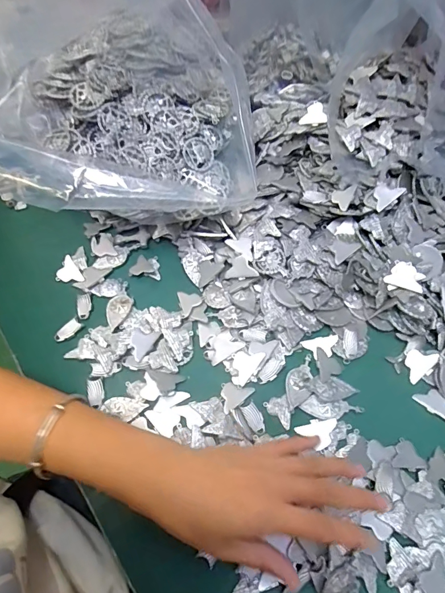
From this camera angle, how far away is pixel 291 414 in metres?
0.36

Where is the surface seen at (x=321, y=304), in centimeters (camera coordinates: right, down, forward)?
(10.0, 0.8, 39.8)

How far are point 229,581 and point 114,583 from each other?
12.7 centimetres

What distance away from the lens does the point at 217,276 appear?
1.405 feet

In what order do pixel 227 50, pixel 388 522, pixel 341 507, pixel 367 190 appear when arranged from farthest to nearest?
pixel 227 50 → pixel 367 190 → pixel 388 522 → pixel 341 507

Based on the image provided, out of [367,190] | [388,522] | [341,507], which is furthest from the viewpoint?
[367,190]

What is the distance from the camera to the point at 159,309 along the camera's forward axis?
1.336 ft

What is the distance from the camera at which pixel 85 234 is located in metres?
0.47

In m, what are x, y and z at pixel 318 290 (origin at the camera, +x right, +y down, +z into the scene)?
(0.099, -0.006, 0.406)

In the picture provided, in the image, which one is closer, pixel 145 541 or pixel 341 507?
pixel 341 507

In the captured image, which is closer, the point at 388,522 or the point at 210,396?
the point at 388,522

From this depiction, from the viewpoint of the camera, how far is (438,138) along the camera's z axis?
42.8cm

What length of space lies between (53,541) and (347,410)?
0.30 meters

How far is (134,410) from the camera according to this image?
1.182 ft

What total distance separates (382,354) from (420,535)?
153 millimetres

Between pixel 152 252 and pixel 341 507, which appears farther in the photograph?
pixel 152 252

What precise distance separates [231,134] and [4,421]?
0.36 m

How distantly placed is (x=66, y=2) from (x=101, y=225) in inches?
13.53

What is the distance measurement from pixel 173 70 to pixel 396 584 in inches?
20.22

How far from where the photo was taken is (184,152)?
0.41m

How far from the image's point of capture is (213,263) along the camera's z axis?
43.5 centimetres

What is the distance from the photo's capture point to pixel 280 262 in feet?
1.35

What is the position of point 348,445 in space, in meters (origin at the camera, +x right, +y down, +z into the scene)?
(0.110, 0.130, 0.345)
